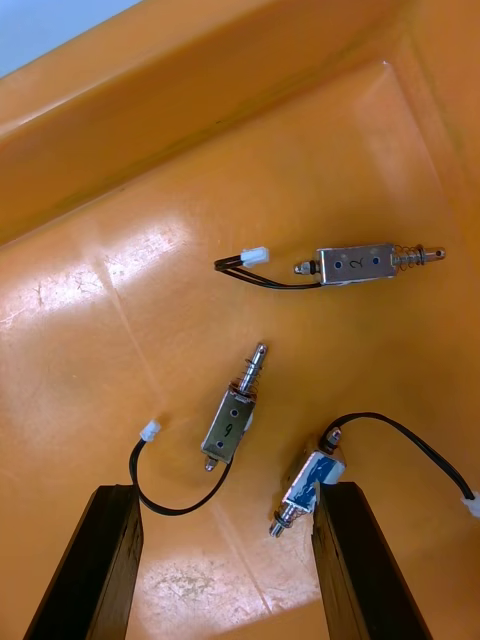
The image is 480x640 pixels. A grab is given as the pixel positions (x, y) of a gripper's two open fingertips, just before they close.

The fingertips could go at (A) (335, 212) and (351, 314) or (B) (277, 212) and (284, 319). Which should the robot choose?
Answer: A

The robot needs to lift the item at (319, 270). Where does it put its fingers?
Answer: [[345, 219], [355, 307]]

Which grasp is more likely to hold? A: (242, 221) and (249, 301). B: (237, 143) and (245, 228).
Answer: A

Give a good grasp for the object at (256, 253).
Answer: [[235, 228], [246, 296]]

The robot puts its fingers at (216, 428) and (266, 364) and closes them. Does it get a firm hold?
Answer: No

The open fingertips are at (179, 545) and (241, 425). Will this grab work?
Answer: No

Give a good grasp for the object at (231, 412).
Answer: [[203, 379], [278, 414]]

